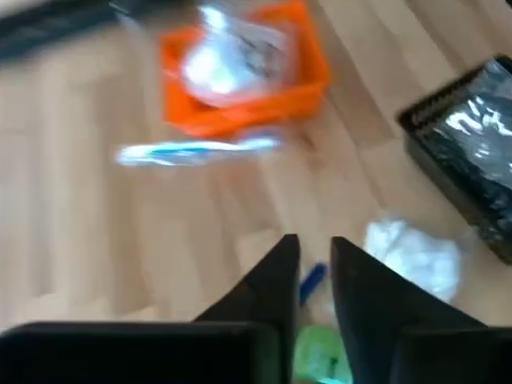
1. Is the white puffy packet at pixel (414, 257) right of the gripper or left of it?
right
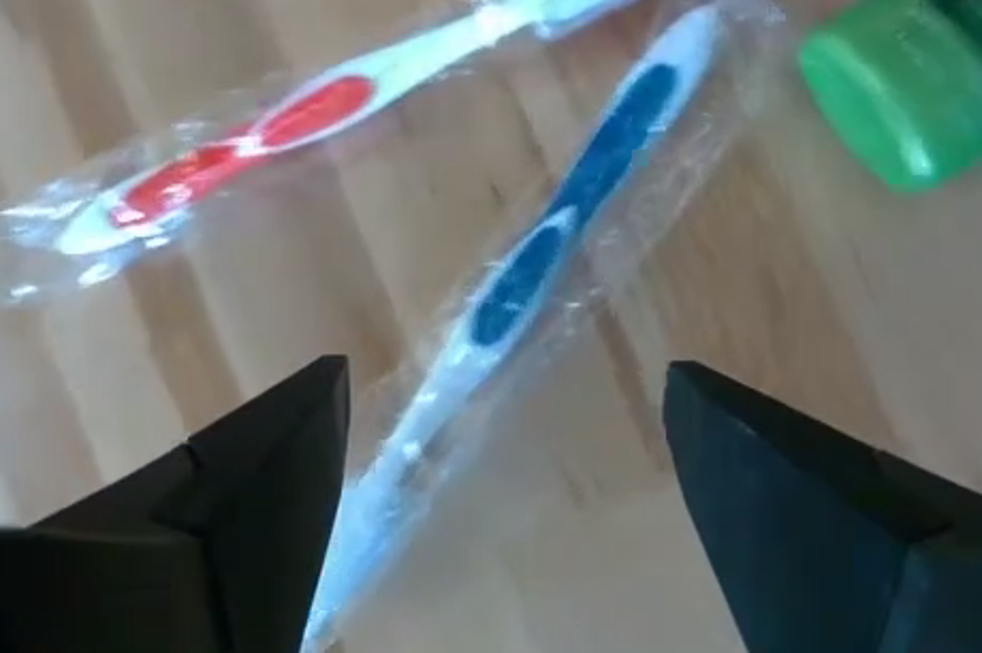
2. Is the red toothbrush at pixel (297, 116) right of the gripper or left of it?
left
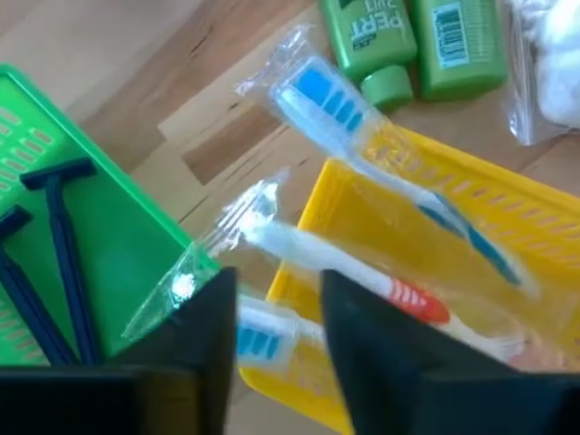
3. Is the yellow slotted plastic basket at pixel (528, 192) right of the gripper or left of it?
right
